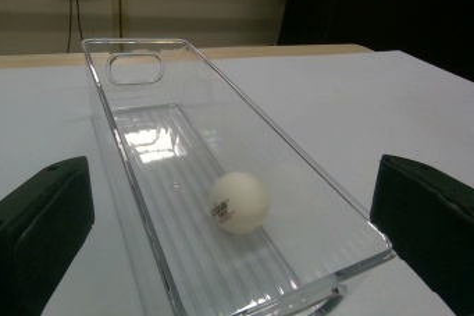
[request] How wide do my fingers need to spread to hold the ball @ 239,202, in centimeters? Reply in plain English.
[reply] Width-wise, the ball @ 239,202 comes in at 3.6 centimeters.
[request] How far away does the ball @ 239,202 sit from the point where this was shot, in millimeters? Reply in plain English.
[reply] The camera is separated from the ball @ 239,202 by 185 millimeters.
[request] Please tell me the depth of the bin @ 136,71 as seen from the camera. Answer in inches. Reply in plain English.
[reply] Measured from the camera, the bin @ 136,71 is 12.0 inches away.
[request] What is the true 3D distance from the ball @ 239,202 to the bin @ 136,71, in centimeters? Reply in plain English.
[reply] The vector from the ball @ 239,202 to the bin @ 136,71 has a length of 18.6 centimeters.
